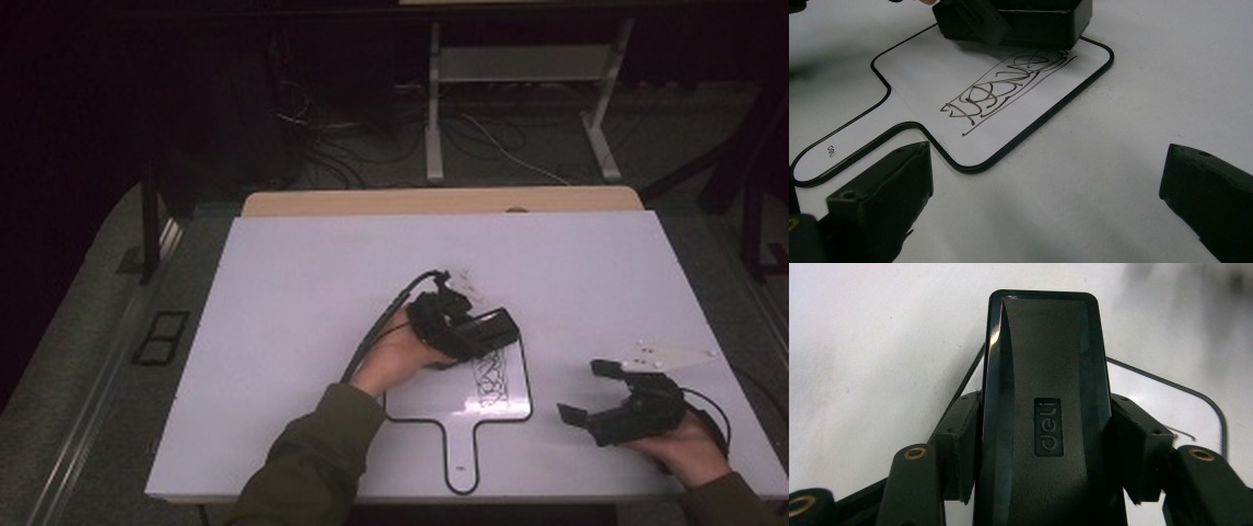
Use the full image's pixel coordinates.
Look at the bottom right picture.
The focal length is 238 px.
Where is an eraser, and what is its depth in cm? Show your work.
Pixel: (1043, 411)
Edge pixels: (982, 407), (1110, 407)
Size in pixels = 1110 − 982 = 128 px
True size ≈ 4.2 cm
Depth = focal length × true size / size in pixels = 238 × 4.2 / 128 = 7.8 cm
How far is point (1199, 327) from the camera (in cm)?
18.5
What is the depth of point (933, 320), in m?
0.165
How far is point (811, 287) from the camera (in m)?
0.167
